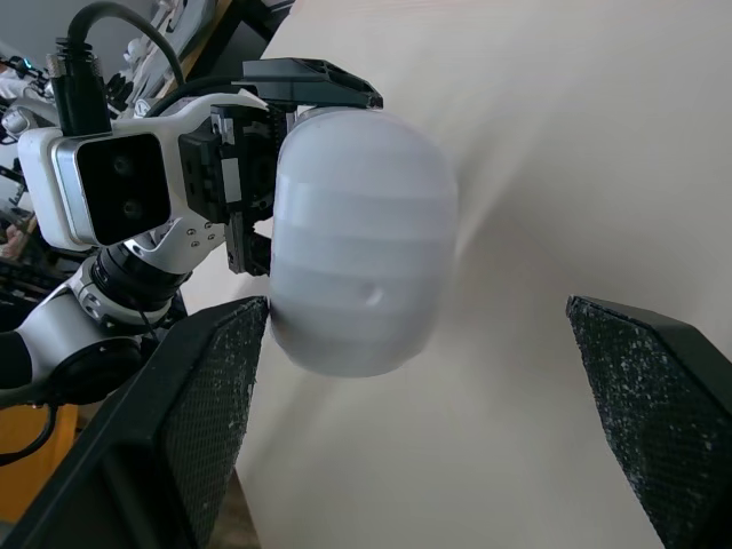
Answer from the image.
<question>Give the depth of the point at x=184, y=230 relative to the camera.
[a] 0.137m [b] 0.271m [c] 0.533m</question>
<answer>[b] 0.271m</answer>
<question>Is it the case that the point at x=254, y=243 lies farther from the camera than the point at x=156, y=332?
[a] Yes [b] No</question>
<answer>[b] No</answer>
<question>How far back is the point at x=159, y=118 relative to the point at x=287, y=265, as seen by the camera?
[a] 0.044m [b] 0.084m</question>
<answer>[b] 0.084m</answer>
